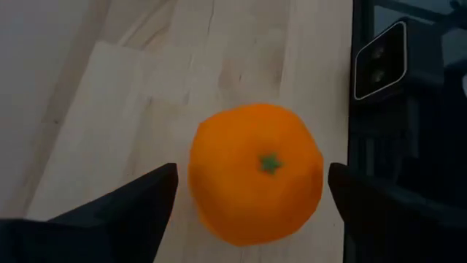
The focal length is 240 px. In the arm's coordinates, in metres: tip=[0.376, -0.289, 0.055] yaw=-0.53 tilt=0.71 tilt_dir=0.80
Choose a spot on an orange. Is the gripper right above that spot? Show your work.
Orange: at (255, 172)
Going straight down, the gripper lands at: (256, 174)
Gap right in the picture ≈ -0.001 m
Gap up in the picture ≈ 0.001 m
Picture right, in the arm's axes = (cos(yaw), sin(yaw)) = (cos(-0.53), sin(-0.53)) = (0.863, -0.506)
Picture up, in the arm's axes = (-sin(yaw), cos(yaw)) = (0.506, 0.863)
Move = gap right × picture right + gap up × picture up = -0.001 × (0.863, -0.506) + 0.001 × (0.506, 0.863) = (0.000, 0.001) m
New position = tip + move = (0.376, -0.289) + (0.000, 0.001) = (0.376, -0.288) m
Length of the move = √(0.000² + 0.001²) = 0.001 m
Lined up (within 0.02 m)? 0.001 < 0.02, so yes
